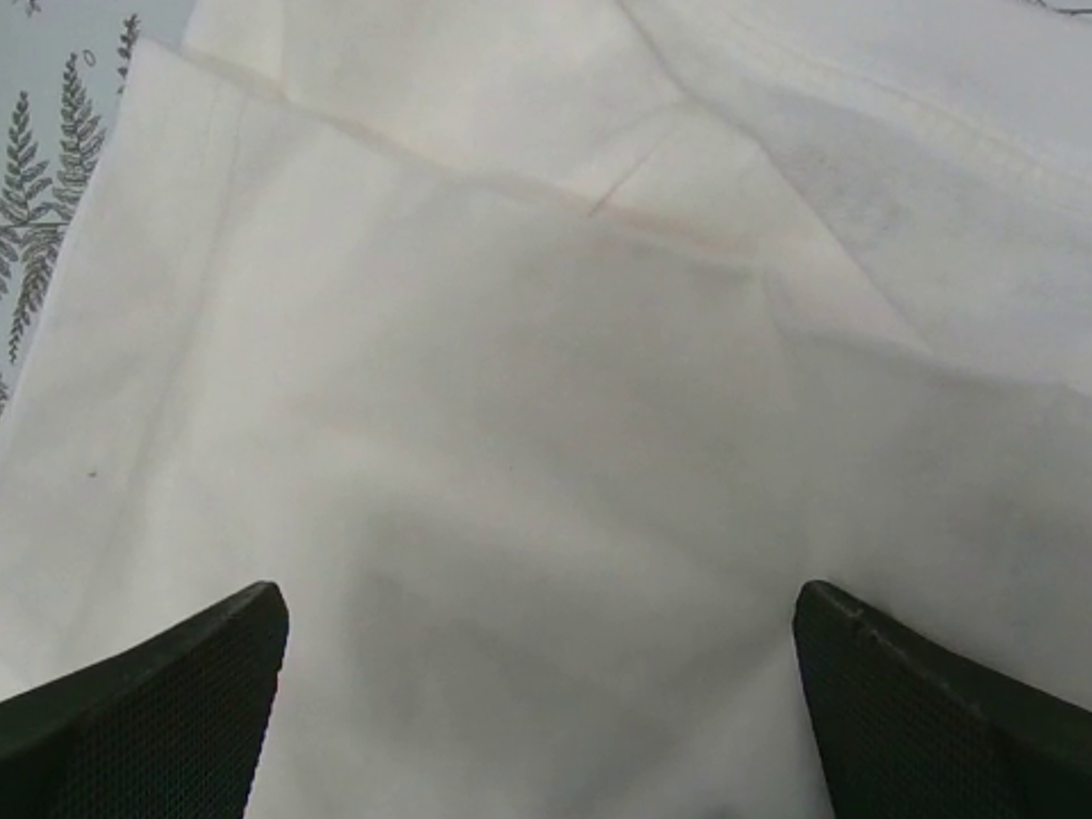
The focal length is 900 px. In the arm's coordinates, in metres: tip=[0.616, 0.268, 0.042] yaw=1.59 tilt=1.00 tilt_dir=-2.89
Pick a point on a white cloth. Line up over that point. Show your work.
White cloth: pixel (538, 401)
Where the gripper would land: (575, 597)
Gap right in the picture ≈ -0.007 m
Gap up in the picture ≈ 0.037 m
Picture right, in the arm's axes = (cos(yaw), sin(yaw)) = (cos(1.59), sin(1.59)) = (-0.019, 1.000)
Picture up, in the arm's axes = (-sin(yaw), cos(yaw)) = (-1.000, -0.019)
Move = gap right × picture right + gap up × picture up = -0.007 × (-0.019, 1.000) + 0.037 × (-1.000, -0.019) = (-0.037, -0.008) m
Target = tip + move = (0.616, 0.268) + (-0.037, -0.008) = (0.579, 0.260) m
Length of the move = √((-0.037)² + (-0.008)²) = 0.038 m
Lined up before the move (within 0.02 m)? 0.038 ≥ 0.02, so no
